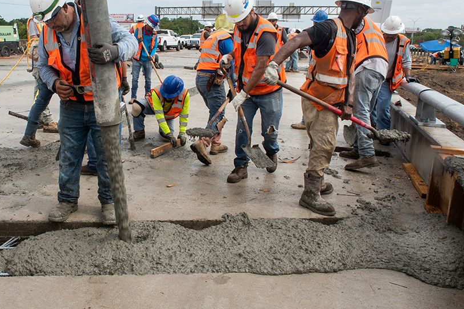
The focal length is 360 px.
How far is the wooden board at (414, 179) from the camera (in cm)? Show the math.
Endpoints: (403, 162), (425, 197)
Physical span ≈ 44.9 cm
Span in pixels = √((425 - 403)² + (197 - 162)²) = 41 px
Distance = focal length · physical span / span in pixels = 360 · 44.9 / 41 = 394.2 cm
